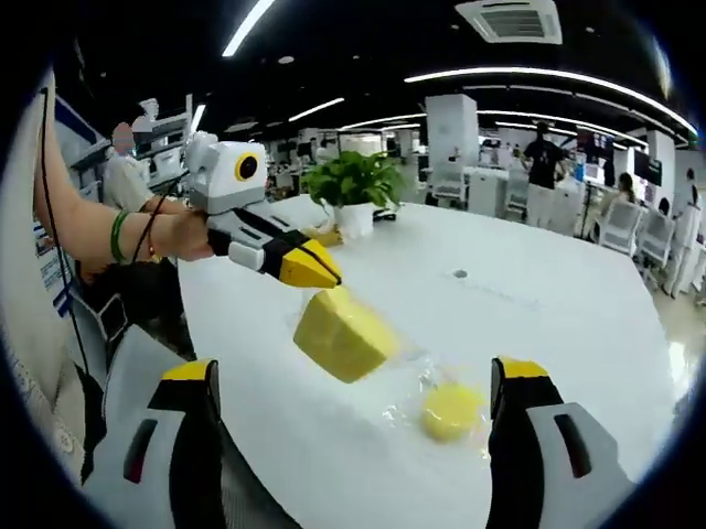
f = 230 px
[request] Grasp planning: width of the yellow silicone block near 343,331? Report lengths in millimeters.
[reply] 86 millimeters
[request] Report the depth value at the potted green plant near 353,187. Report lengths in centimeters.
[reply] 75.4 centimeters
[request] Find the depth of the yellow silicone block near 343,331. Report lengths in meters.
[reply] 0.196 meters
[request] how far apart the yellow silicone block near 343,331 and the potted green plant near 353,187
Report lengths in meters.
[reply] 0.637 meters
